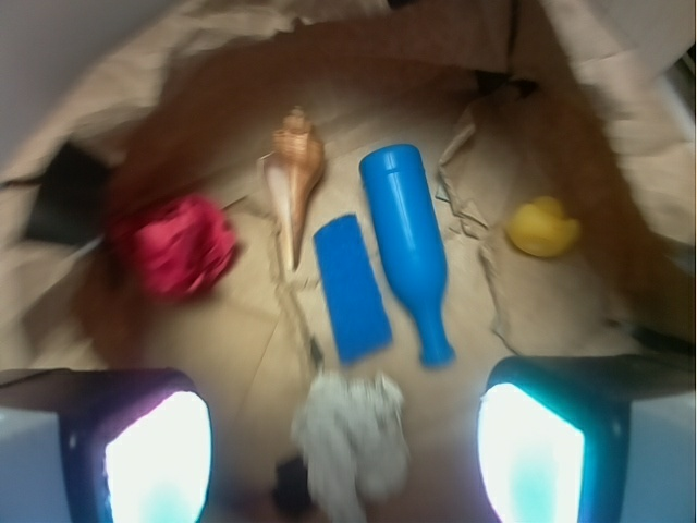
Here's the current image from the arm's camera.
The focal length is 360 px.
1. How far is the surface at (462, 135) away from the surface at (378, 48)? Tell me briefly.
0.071 m or so.
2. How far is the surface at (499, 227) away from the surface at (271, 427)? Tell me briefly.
0.164 m or so.
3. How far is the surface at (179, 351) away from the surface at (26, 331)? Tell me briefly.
0.096 m or so.
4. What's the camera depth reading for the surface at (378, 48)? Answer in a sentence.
It's roughly 0.166 m from the lens.
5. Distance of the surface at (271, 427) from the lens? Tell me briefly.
About 0.186 m from the camera.
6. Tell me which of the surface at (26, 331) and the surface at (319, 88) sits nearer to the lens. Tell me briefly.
The surface at (26, 331), I think.
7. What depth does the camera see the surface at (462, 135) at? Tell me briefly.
Maybe 0.204 m.
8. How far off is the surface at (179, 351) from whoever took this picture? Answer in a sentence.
I'd say 0.194 m.
